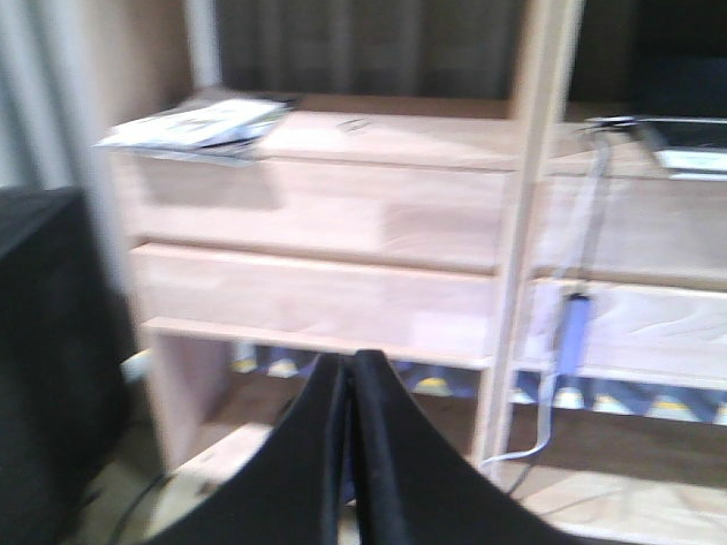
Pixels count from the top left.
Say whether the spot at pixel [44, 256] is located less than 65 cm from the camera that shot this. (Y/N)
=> N
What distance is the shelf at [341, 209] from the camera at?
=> around 77.9 cm
